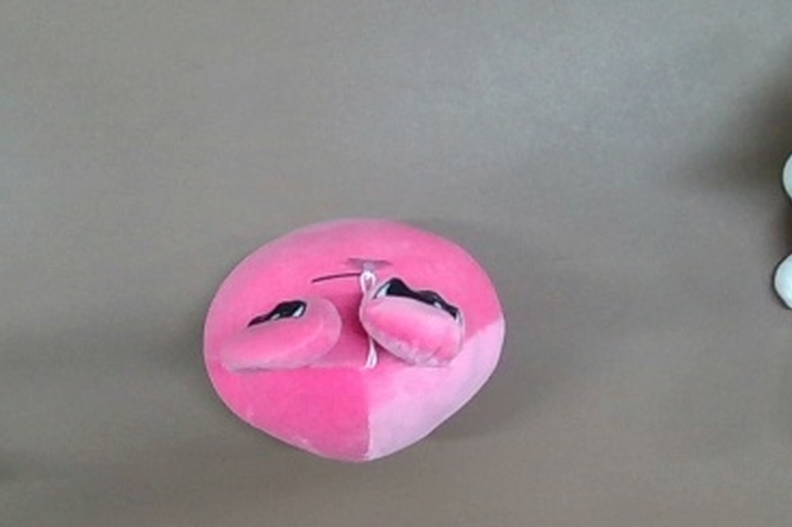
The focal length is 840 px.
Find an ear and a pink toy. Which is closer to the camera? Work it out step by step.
Ear: at (291, 336), depth ≈ 40.3 cm
Pink toy: at (354, 332), depth ≈ 45.1 cm
Depths: 40.3 < 45.1
Closer to the camera: ear
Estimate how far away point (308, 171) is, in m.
0.583
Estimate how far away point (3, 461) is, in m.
0.634
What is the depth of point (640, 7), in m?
0.553
